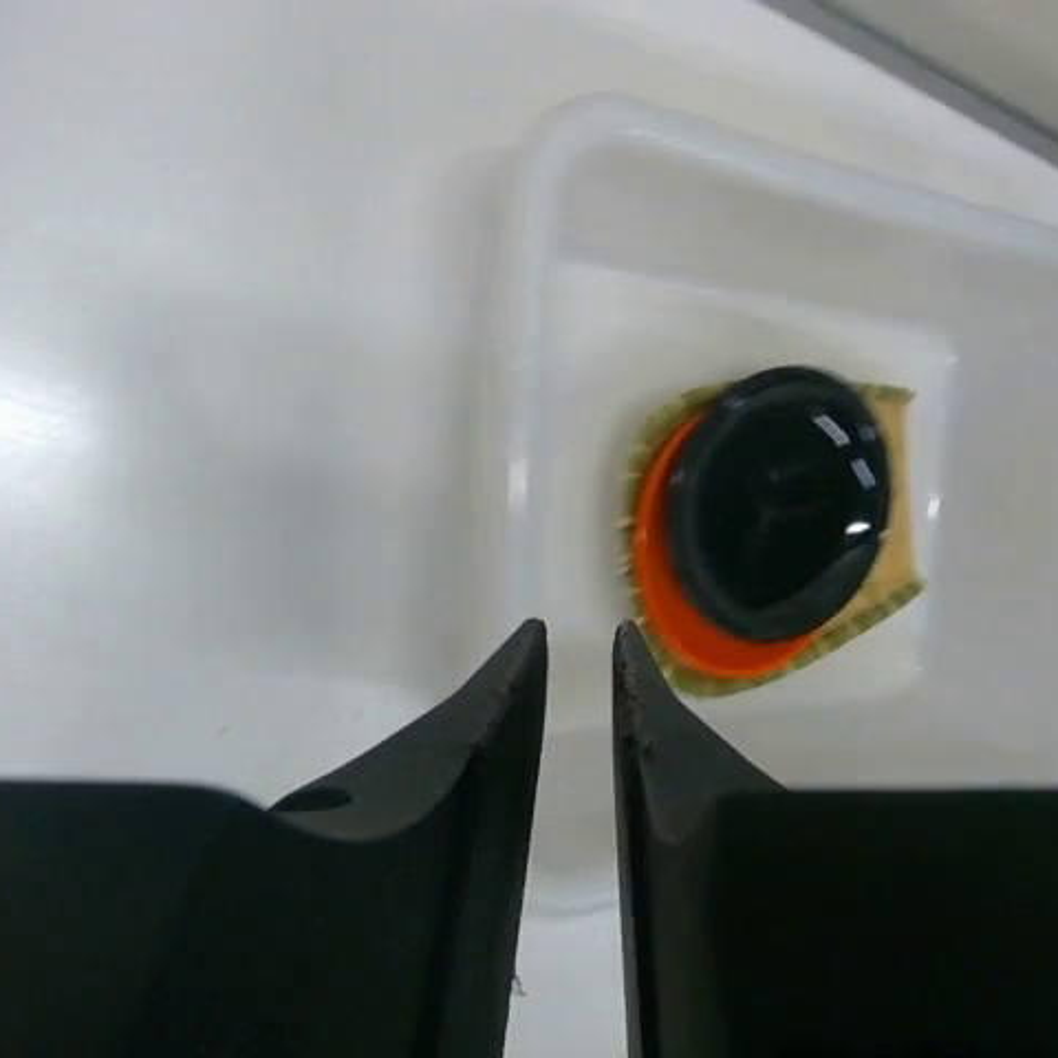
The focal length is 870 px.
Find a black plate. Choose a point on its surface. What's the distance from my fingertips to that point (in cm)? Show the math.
Where the fingertips would meet: at (575, 634), depth ≈ 14.9 cm
Black plate: at (779, 483), depth ≈ 46.8 cm
Forward = object depth − fingertip depth = 46.8 − 14.9 = 31.9 cm
Right of the fingertips ≈ 9.7 cm
Down from the fingertips ≈ -4.5 cm
Total distance = √(forward² + right² + down²) = √(31.9² + 9.7² + (-4.5)²) = 33.6 cm
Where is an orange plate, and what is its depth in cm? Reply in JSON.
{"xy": [695, 640], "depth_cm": 45.0}
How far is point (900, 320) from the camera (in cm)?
54.1
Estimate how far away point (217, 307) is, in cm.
36.3
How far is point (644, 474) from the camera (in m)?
0.427
